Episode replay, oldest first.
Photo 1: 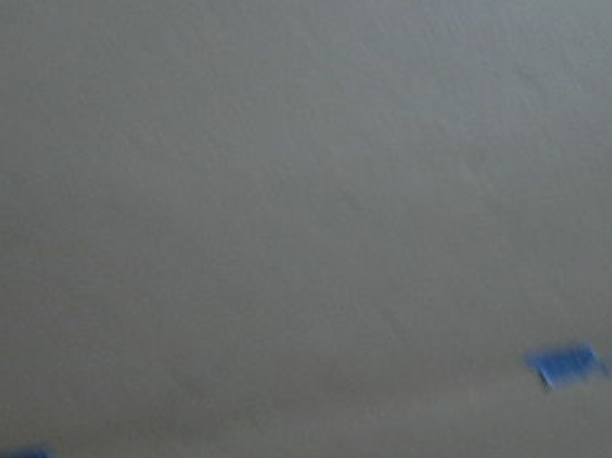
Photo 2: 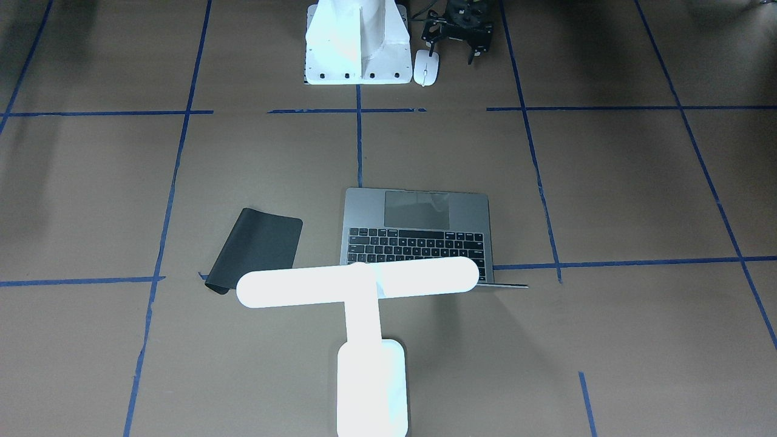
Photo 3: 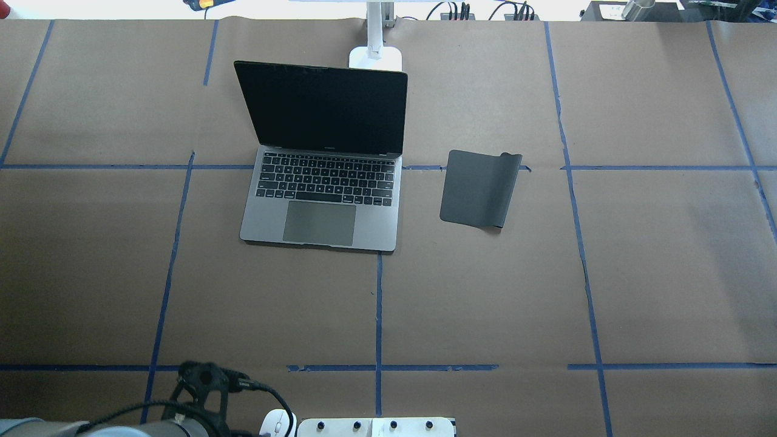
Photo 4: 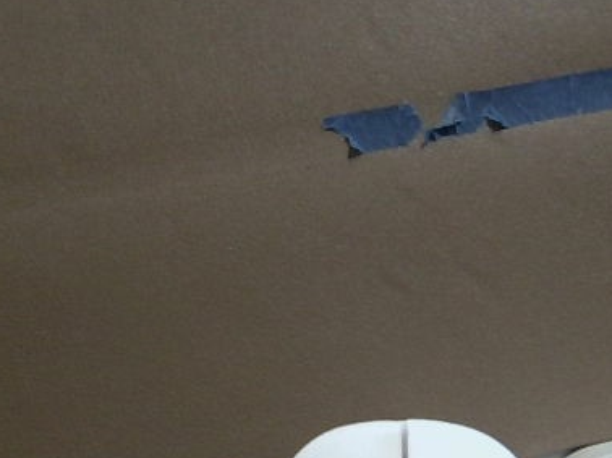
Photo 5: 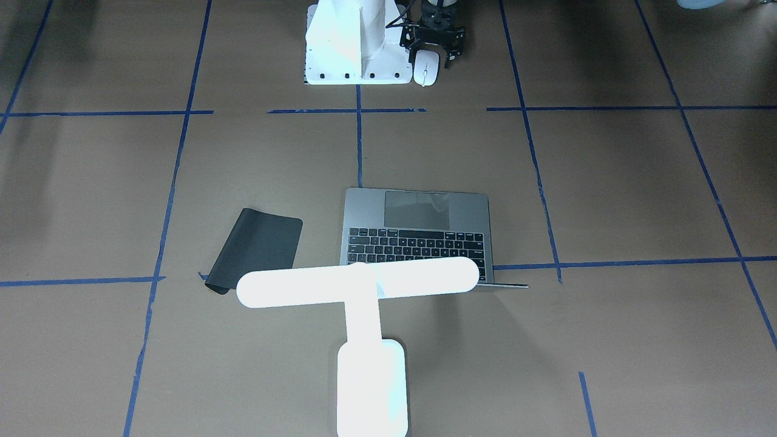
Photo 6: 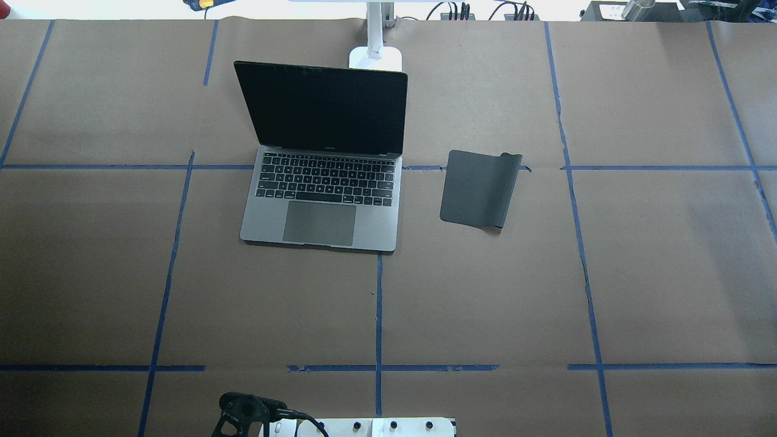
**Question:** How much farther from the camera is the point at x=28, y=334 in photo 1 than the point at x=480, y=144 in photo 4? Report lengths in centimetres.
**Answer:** 5.0 centimetres

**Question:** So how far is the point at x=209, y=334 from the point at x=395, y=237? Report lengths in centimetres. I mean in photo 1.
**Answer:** approximately 6.4 centimetres

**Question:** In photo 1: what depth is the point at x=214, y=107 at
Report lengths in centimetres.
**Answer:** approximately 23.5 centimetres

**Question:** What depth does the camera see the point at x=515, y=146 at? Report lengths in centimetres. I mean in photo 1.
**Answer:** approximately 23.3 centimetres

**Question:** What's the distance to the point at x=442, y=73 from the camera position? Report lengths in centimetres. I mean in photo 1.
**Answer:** approximately 23.6 centimetres

